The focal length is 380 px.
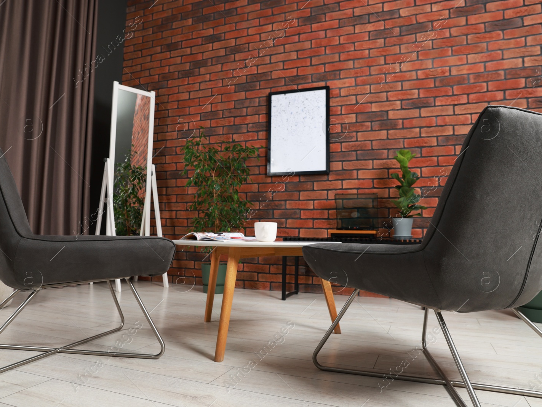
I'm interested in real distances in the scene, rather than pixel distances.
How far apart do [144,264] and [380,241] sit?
5.50 feet

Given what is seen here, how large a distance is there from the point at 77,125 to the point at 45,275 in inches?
95.0

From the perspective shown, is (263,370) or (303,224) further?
(303,224)

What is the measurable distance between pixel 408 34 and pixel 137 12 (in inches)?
105

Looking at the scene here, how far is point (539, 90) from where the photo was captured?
2617 mm

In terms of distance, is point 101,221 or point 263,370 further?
point 101,221

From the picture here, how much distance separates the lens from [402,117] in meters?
2.88

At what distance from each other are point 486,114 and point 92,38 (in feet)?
11.4

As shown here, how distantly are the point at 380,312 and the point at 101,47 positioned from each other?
11.0ft

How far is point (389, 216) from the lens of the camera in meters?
2.82

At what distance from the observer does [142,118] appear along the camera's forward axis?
3.37 m

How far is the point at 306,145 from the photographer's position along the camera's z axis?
120 inches

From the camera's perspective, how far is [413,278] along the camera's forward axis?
90cm

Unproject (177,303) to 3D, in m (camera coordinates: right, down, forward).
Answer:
(-0.60, 0.64, 2.38)

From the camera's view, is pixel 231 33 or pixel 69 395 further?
pixel 231 33

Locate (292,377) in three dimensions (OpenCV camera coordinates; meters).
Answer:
(0.07, 0.54, 1.17)

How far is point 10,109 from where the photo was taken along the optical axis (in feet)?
8.59

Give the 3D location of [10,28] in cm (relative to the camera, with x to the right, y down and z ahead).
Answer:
(-185, -125, 262)

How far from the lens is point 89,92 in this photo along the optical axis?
130 inches

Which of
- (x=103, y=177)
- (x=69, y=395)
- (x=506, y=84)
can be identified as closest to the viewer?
(x=69, y=395)

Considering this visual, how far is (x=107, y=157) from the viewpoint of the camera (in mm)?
3515

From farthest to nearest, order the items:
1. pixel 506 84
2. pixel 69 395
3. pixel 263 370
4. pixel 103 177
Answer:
pixel 103 177, pixel 506 84, pixel 263 370, pixel 69 395

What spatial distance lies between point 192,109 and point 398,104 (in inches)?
71.5
